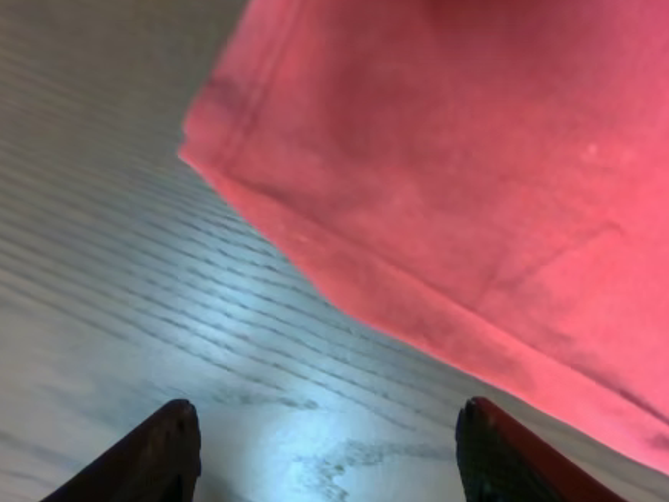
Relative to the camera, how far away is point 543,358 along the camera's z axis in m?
0.23

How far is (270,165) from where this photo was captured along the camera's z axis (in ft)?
0.66

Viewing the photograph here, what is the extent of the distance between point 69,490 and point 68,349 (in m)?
0.18

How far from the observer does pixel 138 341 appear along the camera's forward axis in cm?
22.2

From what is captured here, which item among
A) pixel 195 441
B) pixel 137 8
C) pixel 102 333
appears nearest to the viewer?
pixel 195 441

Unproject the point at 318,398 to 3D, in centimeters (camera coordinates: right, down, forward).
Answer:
(-0.7, 6.8, 23.0)

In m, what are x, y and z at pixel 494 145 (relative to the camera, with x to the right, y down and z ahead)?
(0.065, -0.043, 0.201)

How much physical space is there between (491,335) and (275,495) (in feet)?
0.43

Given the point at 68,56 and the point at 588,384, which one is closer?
the point at 68,56

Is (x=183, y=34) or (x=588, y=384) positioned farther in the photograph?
(x=588, y=384)

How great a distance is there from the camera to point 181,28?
7.42 inches

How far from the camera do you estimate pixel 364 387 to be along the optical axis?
22.9cm

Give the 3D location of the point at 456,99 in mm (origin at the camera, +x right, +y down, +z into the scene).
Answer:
(48, -60, 196)

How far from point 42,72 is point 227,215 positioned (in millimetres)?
90

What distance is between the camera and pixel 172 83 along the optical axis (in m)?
0.19

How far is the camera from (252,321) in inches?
8.66

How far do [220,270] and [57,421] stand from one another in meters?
0.11

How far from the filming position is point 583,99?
0.20 m

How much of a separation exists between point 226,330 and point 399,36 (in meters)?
0.14

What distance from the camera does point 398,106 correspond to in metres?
0.20

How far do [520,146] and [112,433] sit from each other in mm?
224

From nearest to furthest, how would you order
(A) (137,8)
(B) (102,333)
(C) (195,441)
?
(C) (195,441), (A) (137,8), (B) (102,333)
